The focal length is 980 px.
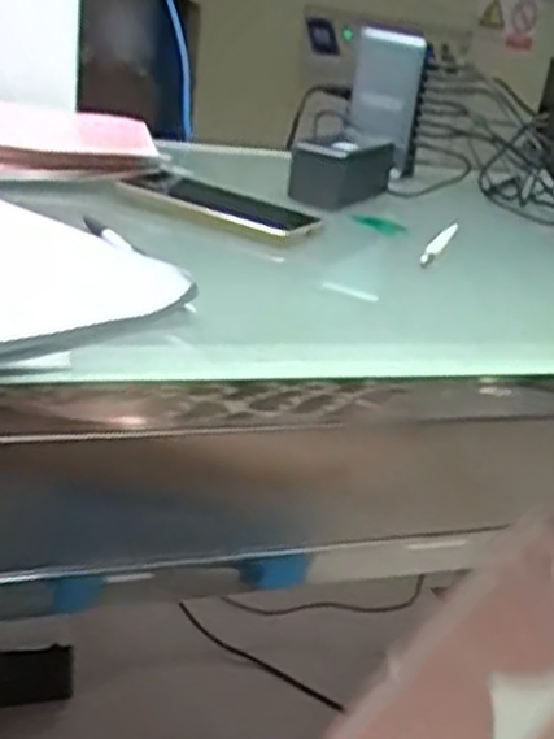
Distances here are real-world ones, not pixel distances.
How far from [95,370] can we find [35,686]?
91.4 cm

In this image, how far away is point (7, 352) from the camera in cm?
49.7

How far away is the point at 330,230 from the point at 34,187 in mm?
263

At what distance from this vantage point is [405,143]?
3.516ft

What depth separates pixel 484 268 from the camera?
1.120 meters

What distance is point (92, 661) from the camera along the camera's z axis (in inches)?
51.80

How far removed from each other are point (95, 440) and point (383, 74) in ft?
2.021

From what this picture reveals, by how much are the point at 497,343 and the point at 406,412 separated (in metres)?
0.613

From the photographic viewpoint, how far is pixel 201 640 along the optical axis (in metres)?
1.355

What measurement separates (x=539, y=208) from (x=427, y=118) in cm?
15.1

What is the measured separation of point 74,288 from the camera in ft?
2.723

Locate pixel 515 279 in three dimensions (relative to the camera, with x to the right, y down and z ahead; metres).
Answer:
(0.273, -0.100, 1.136)

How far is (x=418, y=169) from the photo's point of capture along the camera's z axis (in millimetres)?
1103

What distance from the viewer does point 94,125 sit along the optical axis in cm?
97.7

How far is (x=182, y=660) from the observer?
135.2 cm

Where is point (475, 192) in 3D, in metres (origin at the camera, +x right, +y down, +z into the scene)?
(0.204, -0.177, 1.033)

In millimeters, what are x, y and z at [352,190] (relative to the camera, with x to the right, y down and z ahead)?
(70, -161, 934)
